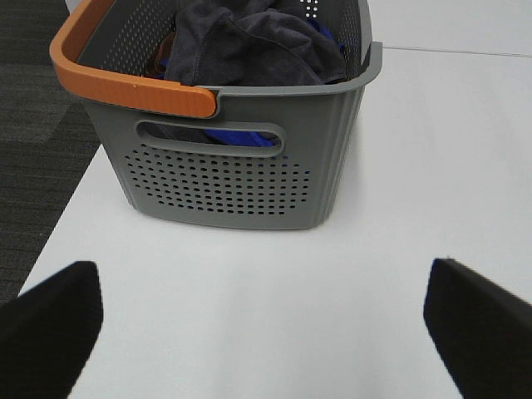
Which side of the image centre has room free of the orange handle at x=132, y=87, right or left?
Right.
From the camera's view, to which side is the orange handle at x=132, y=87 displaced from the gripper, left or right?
Left.
